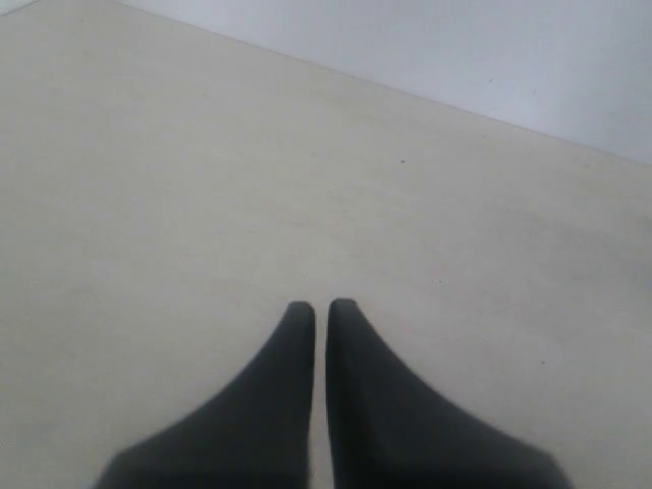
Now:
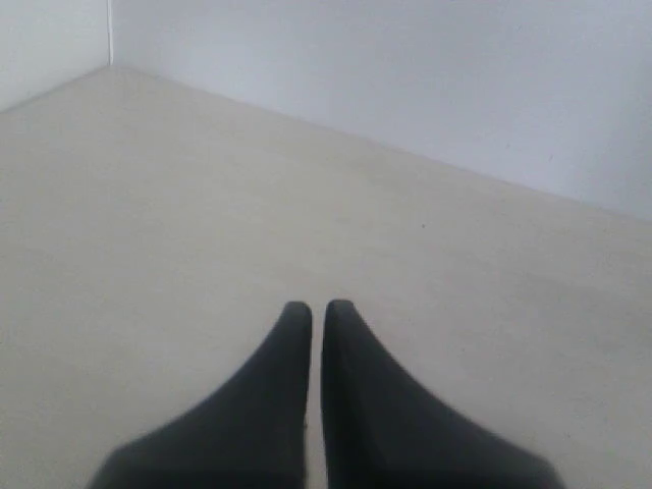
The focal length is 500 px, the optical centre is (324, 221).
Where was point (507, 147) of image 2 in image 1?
[489, 82]
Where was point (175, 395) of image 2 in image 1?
[137, 328]
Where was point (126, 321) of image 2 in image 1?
[84, 253]
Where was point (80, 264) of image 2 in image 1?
[34, 192]
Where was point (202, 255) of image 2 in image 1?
[166, 186]
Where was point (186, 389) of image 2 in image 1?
[149, 322]
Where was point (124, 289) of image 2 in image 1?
[82, 220]
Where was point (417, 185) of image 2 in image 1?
[394, 120]
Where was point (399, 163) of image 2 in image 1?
[377, 96]
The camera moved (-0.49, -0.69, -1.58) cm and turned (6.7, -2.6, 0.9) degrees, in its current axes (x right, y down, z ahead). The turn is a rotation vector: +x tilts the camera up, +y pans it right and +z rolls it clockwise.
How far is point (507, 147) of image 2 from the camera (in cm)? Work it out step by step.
Same point in image 1: (489, 82)
Lens distortion: small
Without the rotation = (489, 82) rotated by (-6.7, 2.6, -0.9) degrees = (508, 139)
Disparity in y = 139 - 147 = -8 px, too small to triangulate
Depth by eye: about 64.0 cm
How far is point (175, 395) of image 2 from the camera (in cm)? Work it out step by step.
Same point in image 1: (137, 328)
Lens distortion: small
Without the rotation = (137, 328) rotated by (-6.7, 2.6, -0.9) degrees = (159, 392)
Disparity in x = 159 - 175 = -16 px
Pixels from centre = 159 - 324 = -165 px
Depth = (focal length * move right - pixels from centre * move ahead) / disparity = (500 * (-0.49) - (-165) * (-1.58)) / (-16) = (-245 - 260.7) / (-16) = -505.7 / (-16) = 31.6 cm
